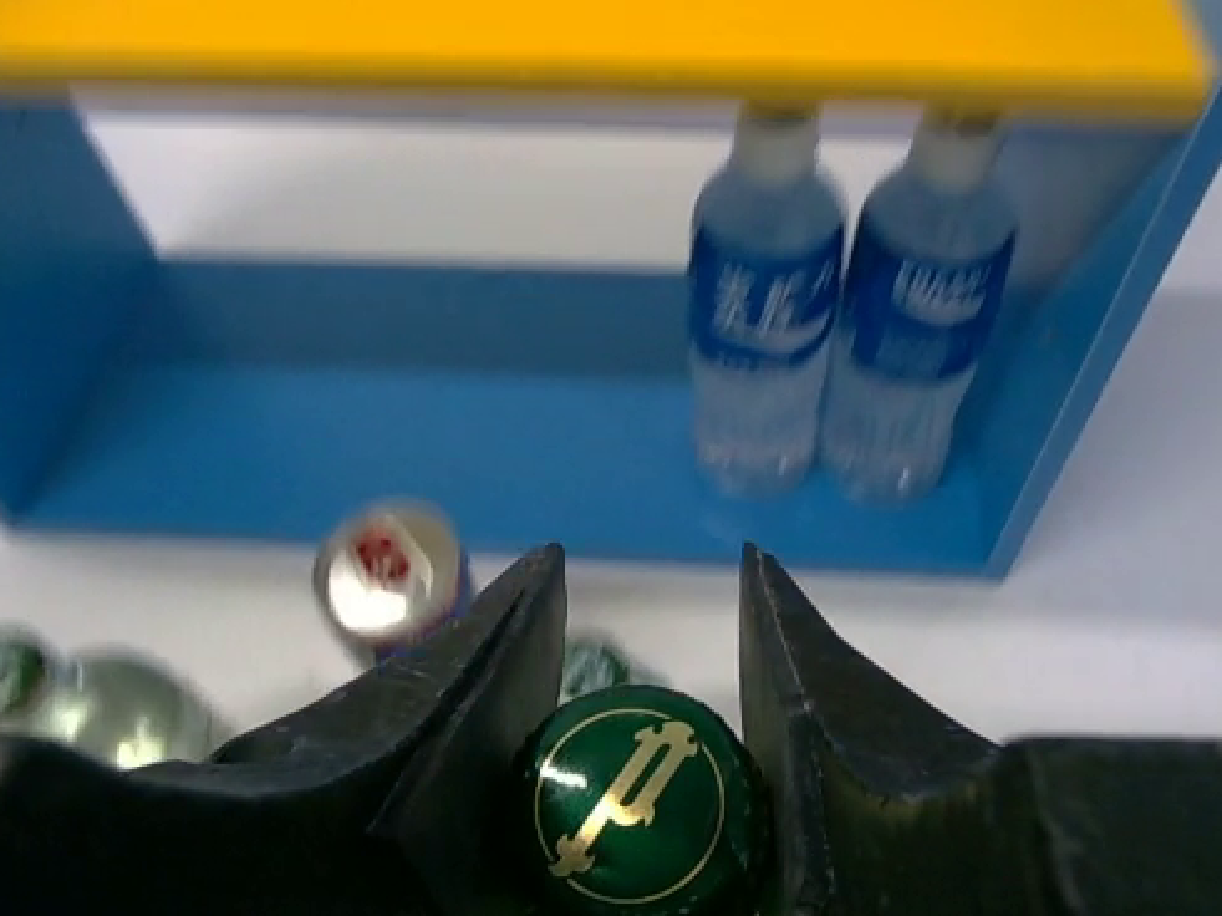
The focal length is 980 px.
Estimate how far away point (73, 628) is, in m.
0.468
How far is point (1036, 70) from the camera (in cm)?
26.2
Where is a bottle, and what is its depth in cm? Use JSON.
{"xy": [767, 220], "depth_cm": 36.6}
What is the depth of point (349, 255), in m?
0.612
